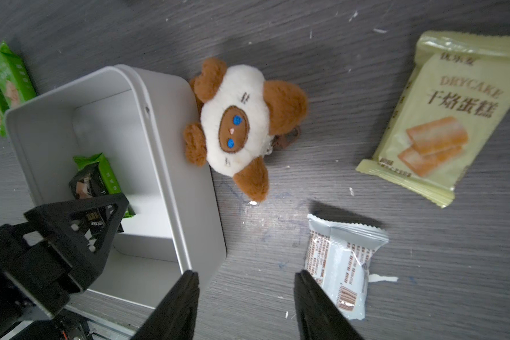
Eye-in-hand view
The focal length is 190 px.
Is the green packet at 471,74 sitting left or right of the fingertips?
Right.
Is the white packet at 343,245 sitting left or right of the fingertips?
Right.
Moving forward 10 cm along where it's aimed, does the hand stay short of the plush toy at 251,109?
no
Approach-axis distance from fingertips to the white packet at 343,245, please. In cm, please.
Close to 4.2 cm.
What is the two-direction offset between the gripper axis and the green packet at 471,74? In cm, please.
Move 11.1 cm right and 8.4 cm up.
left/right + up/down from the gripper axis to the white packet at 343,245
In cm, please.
You'd move 6.6 cm right and 2.3 cm down.
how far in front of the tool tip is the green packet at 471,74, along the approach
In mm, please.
47 mm or so.
